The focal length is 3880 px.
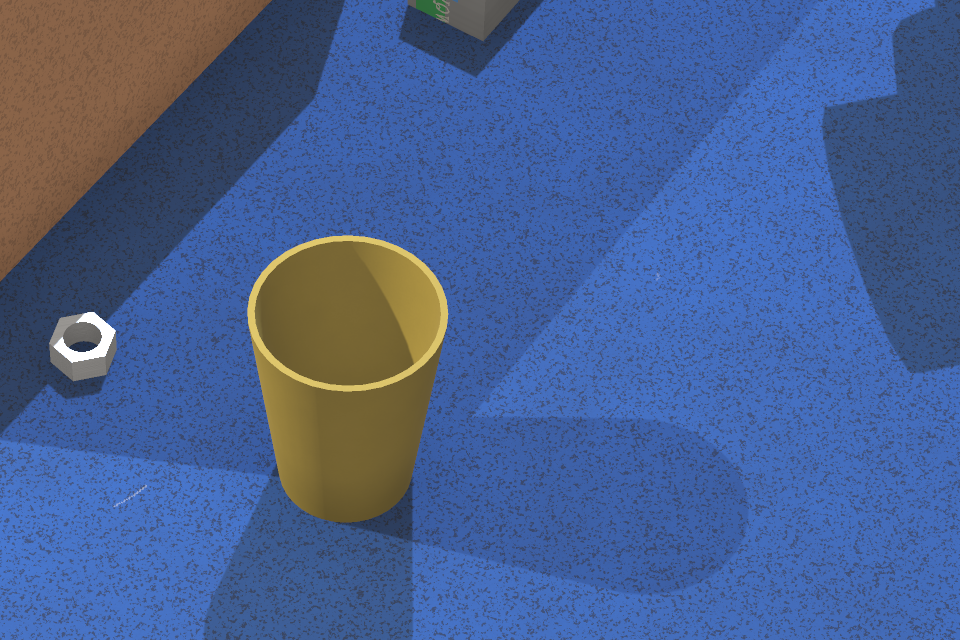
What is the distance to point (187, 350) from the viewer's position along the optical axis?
1.71 m

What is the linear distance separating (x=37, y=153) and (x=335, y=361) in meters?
0.17

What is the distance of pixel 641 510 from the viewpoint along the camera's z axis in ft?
5.46

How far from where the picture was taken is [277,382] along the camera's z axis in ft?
5.18

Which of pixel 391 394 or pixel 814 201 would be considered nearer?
pixel 391 394

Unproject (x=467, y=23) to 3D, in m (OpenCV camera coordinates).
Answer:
(-0.006, -0.140, 1.830)

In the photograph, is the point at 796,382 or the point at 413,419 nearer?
the point at 413,419

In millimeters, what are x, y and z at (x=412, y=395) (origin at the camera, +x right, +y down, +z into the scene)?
(-28, 31, 1588)

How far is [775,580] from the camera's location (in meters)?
1.64

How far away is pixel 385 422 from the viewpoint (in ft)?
5.22

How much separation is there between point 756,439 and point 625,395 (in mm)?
61

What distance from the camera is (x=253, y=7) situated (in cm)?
183.2

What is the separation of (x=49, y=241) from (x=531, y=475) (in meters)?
0.25

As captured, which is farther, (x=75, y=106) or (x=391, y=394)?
(x=75, y=106)

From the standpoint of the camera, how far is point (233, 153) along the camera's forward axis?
1784 millimetres

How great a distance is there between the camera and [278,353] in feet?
5.36

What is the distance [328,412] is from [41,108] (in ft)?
0.70
